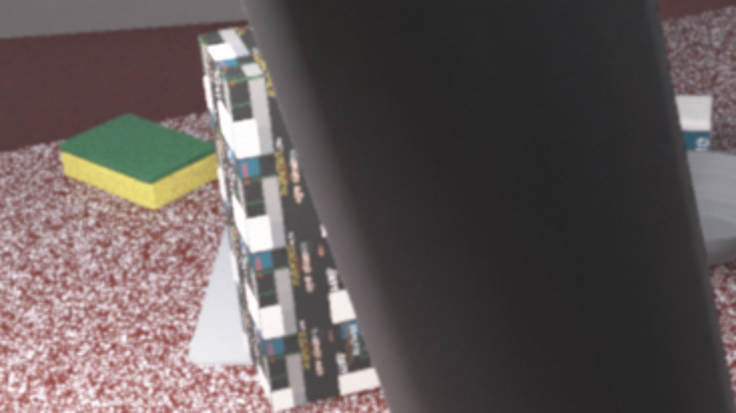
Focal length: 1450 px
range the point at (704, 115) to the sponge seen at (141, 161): 15.4 in.
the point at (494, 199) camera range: 10.6 in.
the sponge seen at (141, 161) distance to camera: 40.4 in.
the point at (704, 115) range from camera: 38.7 in.
